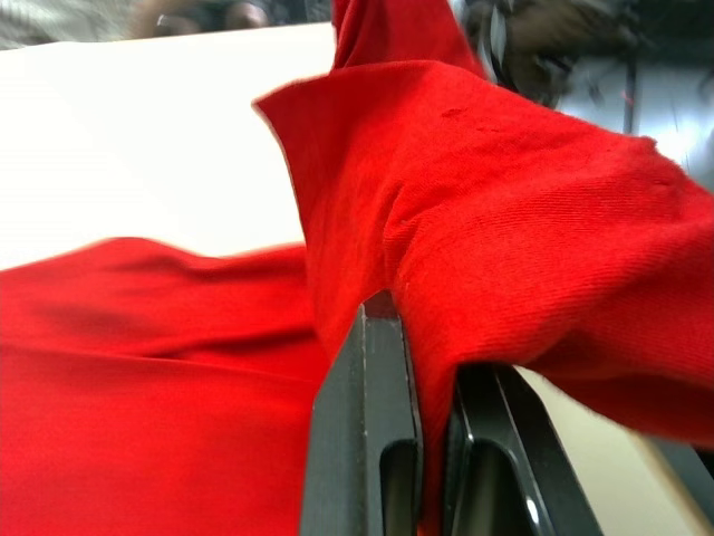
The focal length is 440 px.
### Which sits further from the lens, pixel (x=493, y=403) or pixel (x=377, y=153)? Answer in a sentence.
I'd go with pixel (x=377, y=153).

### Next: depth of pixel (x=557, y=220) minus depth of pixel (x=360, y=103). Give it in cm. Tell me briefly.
Just about -7.1 cm.

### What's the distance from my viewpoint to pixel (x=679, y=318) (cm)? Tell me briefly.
About 6.2 cm.

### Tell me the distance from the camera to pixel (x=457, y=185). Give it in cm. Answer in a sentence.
I'd say 9.1 cm.

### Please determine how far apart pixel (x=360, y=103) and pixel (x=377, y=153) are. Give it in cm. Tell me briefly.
~2.2 cm

